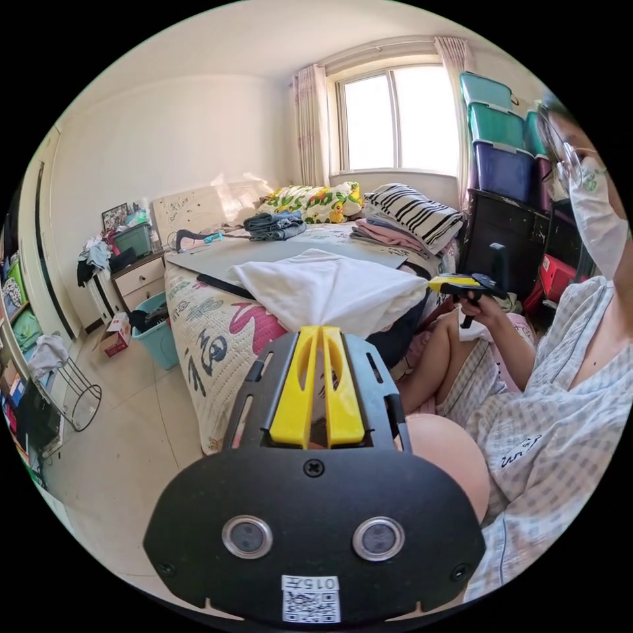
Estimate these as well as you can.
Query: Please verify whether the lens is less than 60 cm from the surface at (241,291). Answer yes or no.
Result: Yes.
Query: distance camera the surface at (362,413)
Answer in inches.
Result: About 2.7 in.
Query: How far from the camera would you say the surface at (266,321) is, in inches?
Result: About 13.3 in.
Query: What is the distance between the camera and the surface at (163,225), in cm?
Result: About 181.2 cm.
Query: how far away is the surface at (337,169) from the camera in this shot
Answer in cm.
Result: About 237.8 cm.
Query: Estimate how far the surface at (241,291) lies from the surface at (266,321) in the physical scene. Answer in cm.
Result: About 19.2 cm.
